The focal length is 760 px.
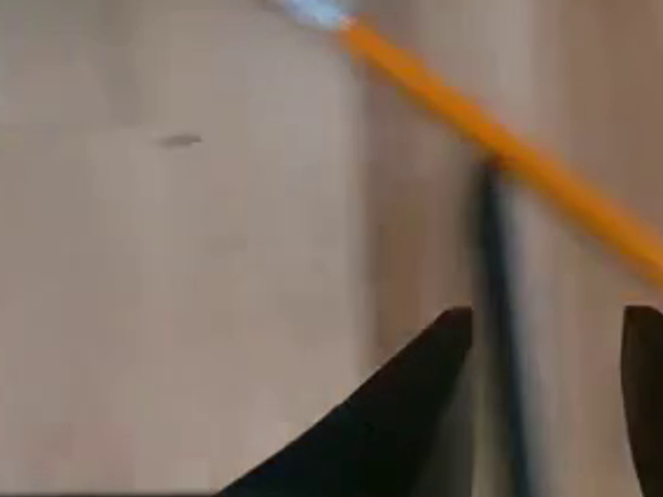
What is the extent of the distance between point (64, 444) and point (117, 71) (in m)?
0.086

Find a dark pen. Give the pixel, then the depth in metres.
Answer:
(503, 292), 0.183 metres

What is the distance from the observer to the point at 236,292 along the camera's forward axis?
7.33 inches

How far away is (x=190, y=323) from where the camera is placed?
18.7 cm

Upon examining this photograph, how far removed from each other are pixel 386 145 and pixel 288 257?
0.116 ft

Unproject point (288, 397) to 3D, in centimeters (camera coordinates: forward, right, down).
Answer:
(18.7, -0.9, 3.5)

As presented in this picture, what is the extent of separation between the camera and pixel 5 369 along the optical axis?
0.621ft

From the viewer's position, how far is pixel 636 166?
181 millimetres

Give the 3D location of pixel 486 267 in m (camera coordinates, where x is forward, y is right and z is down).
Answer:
(0.183, 0.038, 0.005)

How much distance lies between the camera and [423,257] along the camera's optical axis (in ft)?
0.604

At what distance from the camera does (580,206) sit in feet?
0.594

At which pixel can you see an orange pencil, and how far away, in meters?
(540, 187), 0.181 meters

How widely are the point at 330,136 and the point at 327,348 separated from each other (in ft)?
0.167

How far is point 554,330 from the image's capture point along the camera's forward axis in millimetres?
183

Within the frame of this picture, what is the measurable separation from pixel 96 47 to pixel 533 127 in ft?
0.341

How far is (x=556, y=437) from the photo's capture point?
185 millimetres
